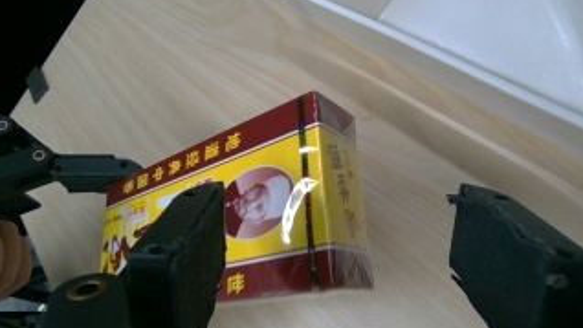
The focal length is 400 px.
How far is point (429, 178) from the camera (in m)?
0.18
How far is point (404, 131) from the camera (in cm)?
19.6
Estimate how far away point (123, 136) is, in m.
0.31
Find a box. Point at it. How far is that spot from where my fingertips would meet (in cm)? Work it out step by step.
Where the fingertips would meet: pixel (331, 210), depth ~ 11.2 cm
Box: pixel (279, 158), depth ~ 12.0 cm
Forward = object depth - fingertip depth = 12.0 - 11.2 = 0.8 cm
Right of the fingertips ~ -1.5 cm
Down from the fingertips ~ -1.5 cm
Distance = sqrt(forward**2 + right**2 + down**2) = sqrt(0.8**2 + (-1.5)**2 + (-1.5)**2) = 2.3 cm
